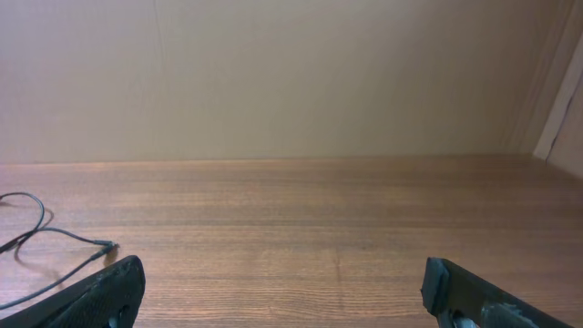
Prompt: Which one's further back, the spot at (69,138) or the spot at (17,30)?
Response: the spot at (69,138)

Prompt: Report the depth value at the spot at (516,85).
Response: 584 millimetres

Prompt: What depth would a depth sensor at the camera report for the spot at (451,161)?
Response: 612 millimetres

